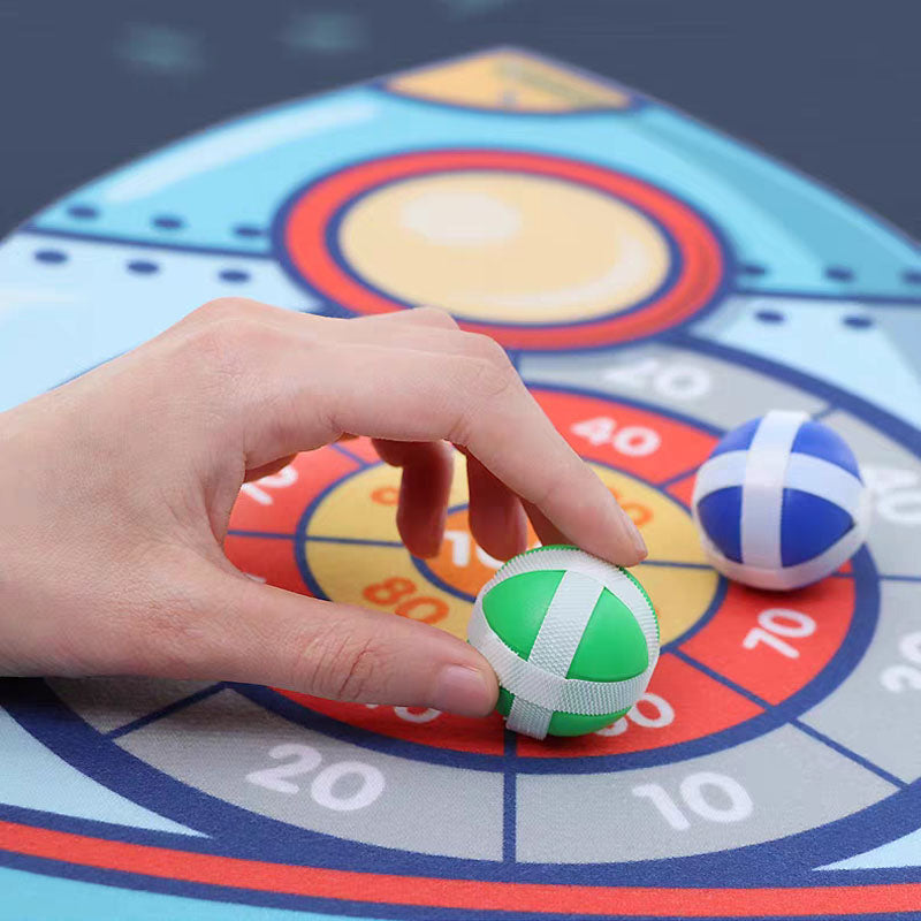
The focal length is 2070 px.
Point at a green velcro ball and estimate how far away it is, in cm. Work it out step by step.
Location: (564, 640)
Edge pixels: (530, 550), (601, 728)
Size in pixels = √((601 − 530)² + (728 − 550)²) = 192 px
Physical size ≈ 3.6 cm
Distance from the camera = focal length × physical size / size in pixels = 2070 × 3.6 / 192 = 38.8 cm
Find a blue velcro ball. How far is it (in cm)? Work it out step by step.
Location: (781, 502)
Edge pixels: (732, 578), (827, 426)
Size in pixels = √((827 − 732)² + (578 − 426)²) = 179 px
Physical size ≈ 3.7 cm
Distance from the camera = focal length × physical size / size in pixels = 2070 × 3.7 / 179 = 42.8 cm
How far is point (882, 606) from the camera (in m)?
0.437
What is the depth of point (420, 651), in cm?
38.0
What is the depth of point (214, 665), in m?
0.382
